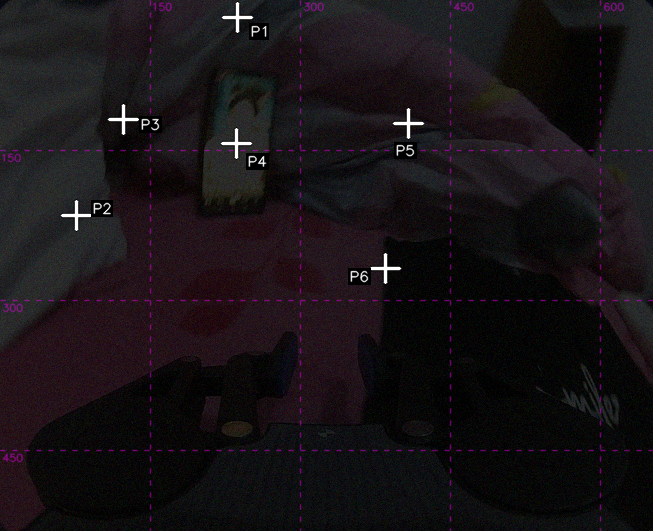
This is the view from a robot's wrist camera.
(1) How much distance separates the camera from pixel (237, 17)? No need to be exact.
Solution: 22 cm
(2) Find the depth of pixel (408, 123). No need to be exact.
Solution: 33 cm
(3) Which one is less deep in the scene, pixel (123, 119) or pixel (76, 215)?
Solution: pixel (76, 215)
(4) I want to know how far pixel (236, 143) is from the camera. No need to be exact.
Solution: 27 cm
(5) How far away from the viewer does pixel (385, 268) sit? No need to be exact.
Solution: 29 cm
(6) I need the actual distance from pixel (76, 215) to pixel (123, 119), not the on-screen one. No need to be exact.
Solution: 13 cm
